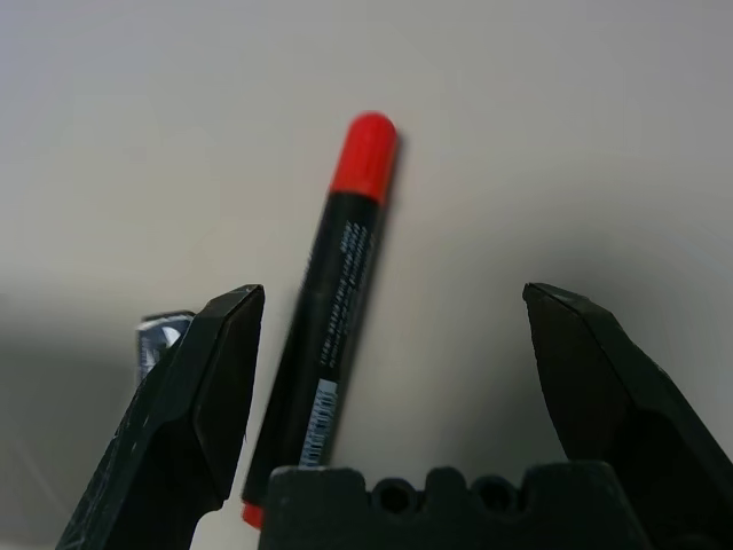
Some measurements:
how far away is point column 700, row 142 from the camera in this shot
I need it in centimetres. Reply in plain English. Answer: 14.3 cm from the camera.
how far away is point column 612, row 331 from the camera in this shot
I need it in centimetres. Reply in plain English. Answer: 8.9 cm from the camera.
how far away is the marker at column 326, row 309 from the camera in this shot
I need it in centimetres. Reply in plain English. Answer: 12.7 cm from the camera.
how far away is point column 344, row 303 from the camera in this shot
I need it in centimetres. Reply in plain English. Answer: 12.9 cm from the camera.
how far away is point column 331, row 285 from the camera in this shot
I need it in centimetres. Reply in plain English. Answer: 12.9 cm from the camera.
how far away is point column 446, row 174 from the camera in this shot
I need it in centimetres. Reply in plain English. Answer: 15.0 cm from the camera.
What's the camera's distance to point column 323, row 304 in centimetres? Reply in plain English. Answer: Depth: 12.8 cm.
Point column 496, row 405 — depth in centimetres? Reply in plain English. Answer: Its depth is about 12.5 cm.
